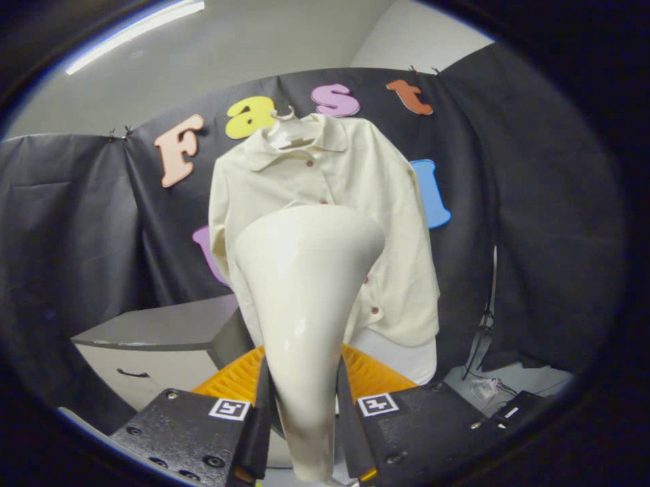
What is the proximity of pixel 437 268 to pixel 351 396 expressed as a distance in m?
0.82

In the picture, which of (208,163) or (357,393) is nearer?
(357,393)

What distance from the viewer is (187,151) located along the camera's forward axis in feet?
2.12

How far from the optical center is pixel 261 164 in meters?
0.40

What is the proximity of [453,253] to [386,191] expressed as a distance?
0.52m

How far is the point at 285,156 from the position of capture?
1.339 feet

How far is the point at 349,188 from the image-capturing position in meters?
0.42

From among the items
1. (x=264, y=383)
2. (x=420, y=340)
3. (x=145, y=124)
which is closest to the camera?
(x=264, y=383)

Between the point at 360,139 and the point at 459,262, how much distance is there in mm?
637

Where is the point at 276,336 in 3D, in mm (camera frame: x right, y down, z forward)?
(-24, 54, 101)

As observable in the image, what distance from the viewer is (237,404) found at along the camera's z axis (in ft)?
0.19

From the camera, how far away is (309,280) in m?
0.10

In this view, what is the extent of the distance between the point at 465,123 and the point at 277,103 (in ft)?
2.68

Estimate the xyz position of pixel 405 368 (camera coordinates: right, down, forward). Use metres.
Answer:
(0.176, 0.296, 0.372)

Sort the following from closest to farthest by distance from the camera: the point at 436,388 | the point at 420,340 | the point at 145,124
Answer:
the point at 436,388, the point at 420,340, the point at 145,124

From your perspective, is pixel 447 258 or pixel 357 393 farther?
pixel 447 258

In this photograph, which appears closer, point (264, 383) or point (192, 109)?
point (264, 383)

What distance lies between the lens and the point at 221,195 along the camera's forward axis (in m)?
0.41

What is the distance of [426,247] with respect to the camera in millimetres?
410

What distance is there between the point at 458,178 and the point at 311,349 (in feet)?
2.96

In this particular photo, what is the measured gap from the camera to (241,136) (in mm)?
672

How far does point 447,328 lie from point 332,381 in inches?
36.29

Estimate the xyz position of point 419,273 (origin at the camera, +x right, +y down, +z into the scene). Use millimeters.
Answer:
(176, 62, 383)
